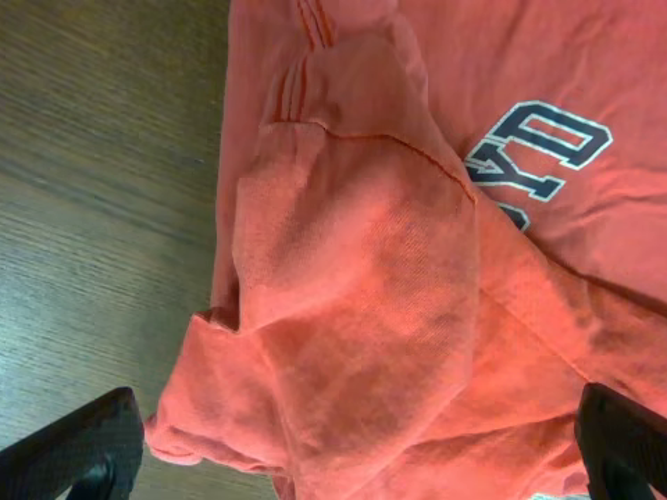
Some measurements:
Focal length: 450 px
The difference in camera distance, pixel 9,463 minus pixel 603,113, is -11 cm.
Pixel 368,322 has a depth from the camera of 14 cm.
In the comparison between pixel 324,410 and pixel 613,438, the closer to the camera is pixel 613,438.
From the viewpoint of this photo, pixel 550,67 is 17 cm away.
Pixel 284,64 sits 17 cm from the camera.
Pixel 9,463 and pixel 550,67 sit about 20 cm from each other.
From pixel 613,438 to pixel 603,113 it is 15 cm.
